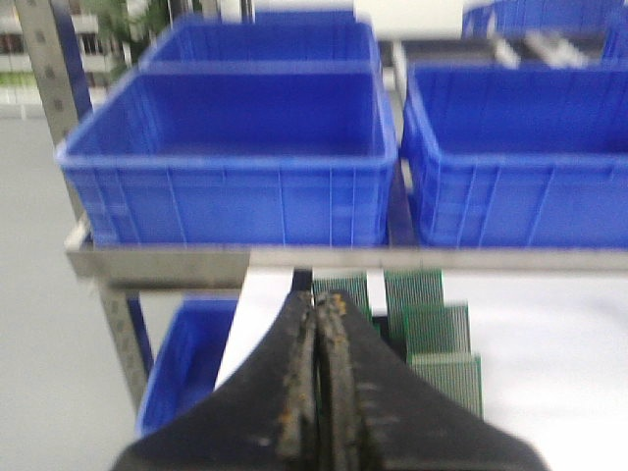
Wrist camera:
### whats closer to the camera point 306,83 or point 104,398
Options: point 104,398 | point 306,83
point 306,83

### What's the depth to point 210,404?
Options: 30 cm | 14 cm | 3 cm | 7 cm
7 cm

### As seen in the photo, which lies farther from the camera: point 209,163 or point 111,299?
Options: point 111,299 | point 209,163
point 111,299

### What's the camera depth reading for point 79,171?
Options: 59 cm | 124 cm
59 cm

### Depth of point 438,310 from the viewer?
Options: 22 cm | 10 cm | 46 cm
46 cm

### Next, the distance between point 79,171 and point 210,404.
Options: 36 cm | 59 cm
59 cm

